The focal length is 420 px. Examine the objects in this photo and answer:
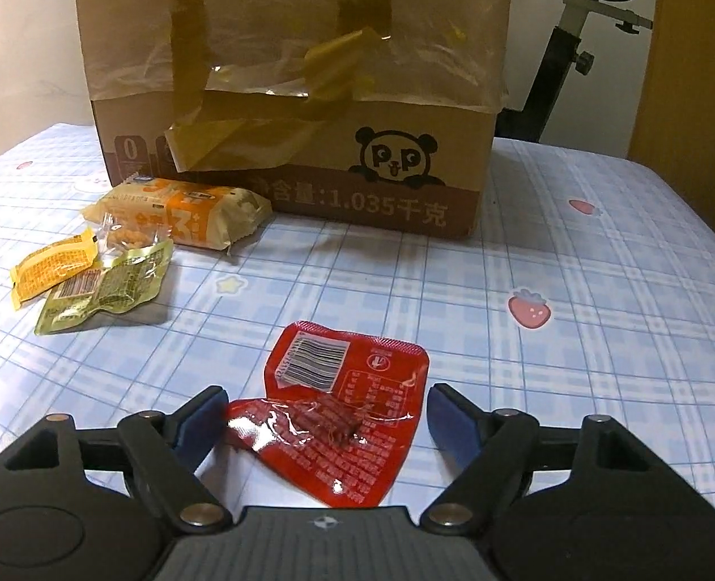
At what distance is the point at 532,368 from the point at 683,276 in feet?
0.584

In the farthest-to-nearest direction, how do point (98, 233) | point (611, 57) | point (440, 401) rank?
point (611, 57)
point (98, 233)
point (440, 401)

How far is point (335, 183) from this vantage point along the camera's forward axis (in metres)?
0.257

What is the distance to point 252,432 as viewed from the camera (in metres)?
0.146

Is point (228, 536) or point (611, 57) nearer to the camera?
point (228, 536)

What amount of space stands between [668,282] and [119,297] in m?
0.346

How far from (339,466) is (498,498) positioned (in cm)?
8.6

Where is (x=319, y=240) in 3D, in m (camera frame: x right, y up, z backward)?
(-0.023, 0.031, -0.259)

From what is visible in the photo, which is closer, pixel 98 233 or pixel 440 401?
pixel 440 401

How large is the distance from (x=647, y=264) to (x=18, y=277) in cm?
43.0

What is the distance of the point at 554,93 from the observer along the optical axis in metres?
0.814

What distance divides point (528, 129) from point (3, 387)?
1054 mm

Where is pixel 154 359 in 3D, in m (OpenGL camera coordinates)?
(-0.094, -0.032, -0.179)

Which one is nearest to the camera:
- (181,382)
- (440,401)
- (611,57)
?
(440,401)

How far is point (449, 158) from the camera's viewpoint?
0.750 feet

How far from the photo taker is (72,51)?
813 millimetres

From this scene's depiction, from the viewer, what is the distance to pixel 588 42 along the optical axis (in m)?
0.868

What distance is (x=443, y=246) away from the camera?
257mm

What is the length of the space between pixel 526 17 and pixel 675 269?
42.51 inches

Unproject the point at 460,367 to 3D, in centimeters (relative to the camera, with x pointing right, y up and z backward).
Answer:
(4.6, -3.4, -18.3)

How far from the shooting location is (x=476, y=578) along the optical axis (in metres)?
0.043

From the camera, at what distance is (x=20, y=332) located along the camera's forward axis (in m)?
0.183
